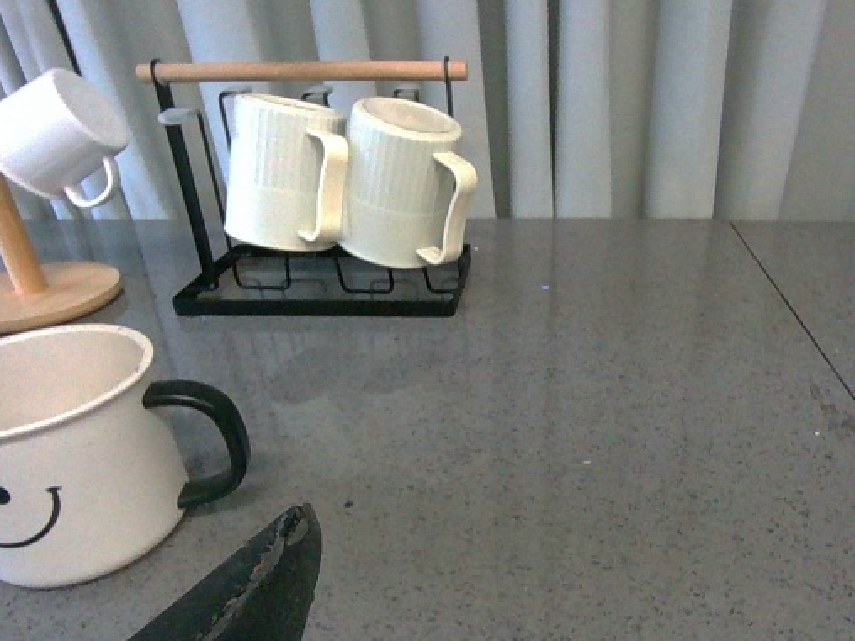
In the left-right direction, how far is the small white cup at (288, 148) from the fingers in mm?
Taken left-right from the claw, the small white cup at (288, 148) is located 164 mm left.

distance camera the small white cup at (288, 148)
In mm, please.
The distance between the lens and the small white cup at (288, 148) is 454 mm.

